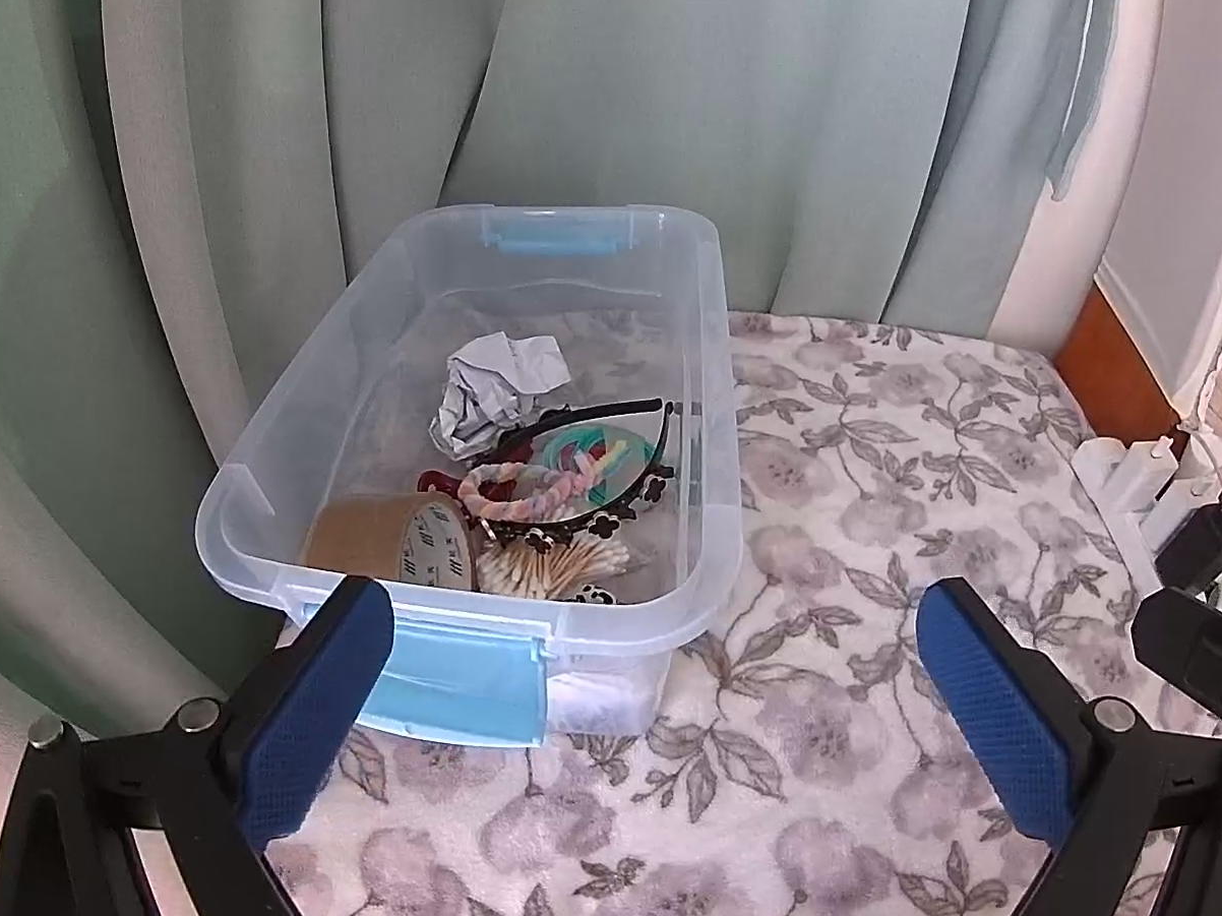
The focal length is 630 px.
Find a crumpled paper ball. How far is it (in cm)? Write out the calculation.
Location: (497, 391)
Edge pixels: (466, 344), (516, 425)
Size in pixels = sqrt((516 - 466)^2 + (425 - 344)^2) = 95 px
True size: about 6.4 cm
Distance from the camera = focal length * true size / size in pixels = 630 * 6.4 / 95 = 42.4 cm
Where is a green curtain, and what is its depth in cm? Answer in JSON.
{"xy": [553, 10], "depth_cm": 35.6}
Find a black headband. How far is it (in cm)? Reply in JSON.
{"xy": [599, 412], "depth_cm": 42.5}
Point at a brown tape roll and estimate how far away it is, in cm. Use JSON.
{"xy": [395, 544], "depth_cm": 25.3}
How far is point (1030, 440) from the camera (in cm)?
47.1
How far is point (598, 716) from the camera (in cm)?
26.9
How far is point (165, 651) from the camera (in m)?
0.268
